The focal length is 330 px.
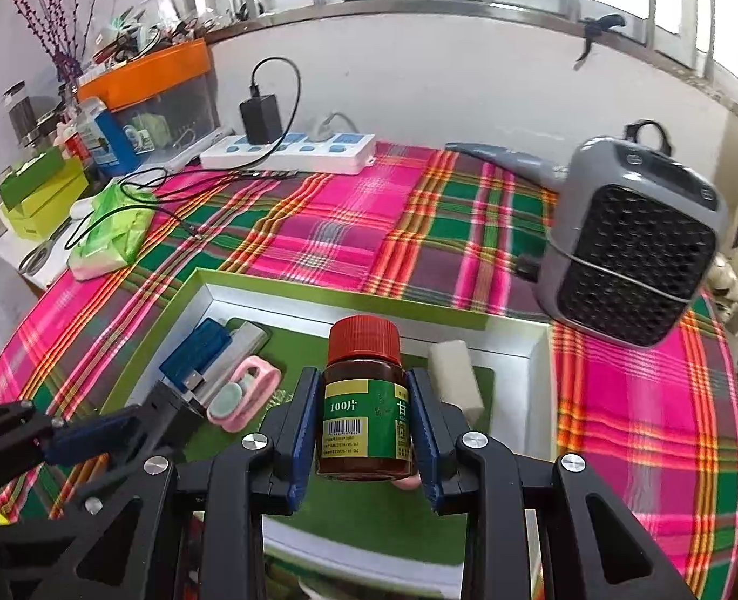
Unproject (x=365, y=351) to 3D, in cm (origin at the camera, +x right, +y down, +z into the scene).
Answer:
(-0.1, 1.7, 11.2)

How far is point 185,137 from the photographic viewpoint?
0.523m

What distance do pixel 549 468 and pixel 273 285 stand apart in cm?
18.4

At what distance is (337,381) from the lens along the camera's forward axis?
106 millimetres

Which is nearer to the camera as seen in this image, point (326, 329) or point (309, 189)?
point (326, 329)

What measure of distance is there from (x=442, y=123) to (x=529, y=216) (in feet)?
0.932

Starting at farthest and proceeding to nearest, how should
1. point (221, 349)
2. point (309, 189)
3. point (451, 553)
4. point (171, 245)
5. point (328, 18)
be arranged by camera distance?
point (328, 18) → point (309, 189) → point (171, 245) → point (221, 349) → point (451, 553)

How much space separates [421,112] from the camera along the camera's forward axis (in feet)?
1.603

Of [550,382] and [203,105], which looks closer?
[550,382]

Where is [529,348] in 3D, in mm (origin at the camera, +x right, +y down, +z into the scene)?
(99, 30, 186)

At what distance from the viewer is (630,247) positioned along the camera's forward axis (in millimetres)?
142

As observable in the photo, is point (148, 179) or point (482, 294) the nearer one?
point (482, 294)

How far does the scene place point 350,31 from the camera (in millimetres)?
412

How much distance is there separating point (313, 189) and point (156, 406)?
0.293 metres

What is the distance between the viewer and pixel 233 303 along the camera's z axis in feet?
0.781

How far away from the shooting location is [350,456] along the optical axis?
0.090m

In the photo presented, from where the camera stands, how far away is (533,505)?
0.066 meters

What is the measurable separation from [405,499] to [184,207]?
1.273 feet

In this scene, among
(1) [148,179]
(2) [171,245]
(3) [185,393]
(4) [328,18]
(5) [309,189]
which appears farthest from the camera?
(1) [148,179]

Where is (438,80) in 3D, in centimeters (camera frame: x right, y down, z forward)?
(11.3, -35.1, 43.9)

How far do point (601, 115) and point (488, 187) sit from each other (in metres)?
0.294

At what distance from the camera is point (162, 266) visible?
282 mm

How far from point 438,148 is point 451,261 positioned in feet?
1.186
